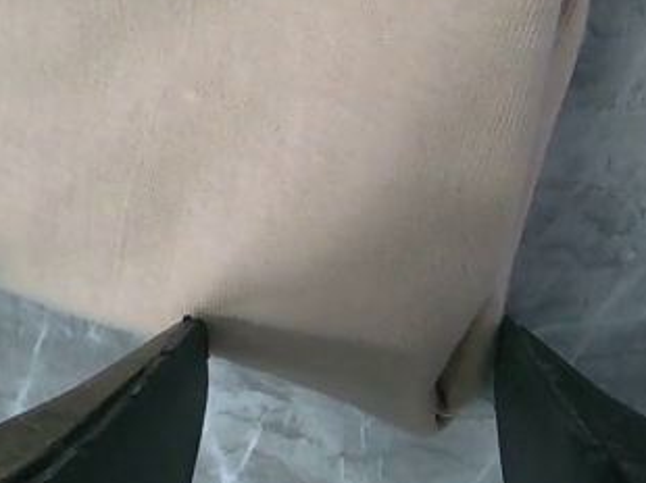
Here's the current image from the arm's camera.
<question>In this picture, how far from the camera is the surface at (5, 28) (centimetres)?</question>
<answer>15.3</answer>
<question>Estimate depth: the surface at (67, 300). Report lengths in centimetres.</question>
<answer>17.2</answer>
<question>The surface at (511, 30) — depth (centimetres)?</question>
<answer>11.1</answer>
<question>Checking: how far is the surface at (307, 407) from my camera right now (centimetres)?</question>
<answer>17.8</answer>
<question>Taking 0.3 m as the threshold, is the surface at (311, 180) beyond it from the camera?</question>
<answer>no</answer>
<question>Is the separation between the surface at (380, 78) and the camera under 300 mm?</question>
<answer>yes</answer>
